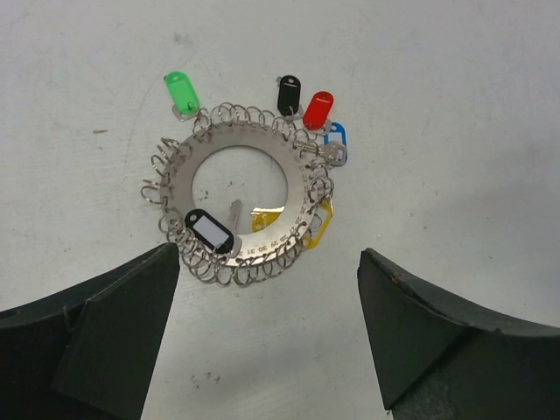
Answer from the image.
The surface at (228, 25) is 0 mm above the table.
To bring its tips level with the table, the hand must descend 148 mm.
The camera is 295 mm above the table.
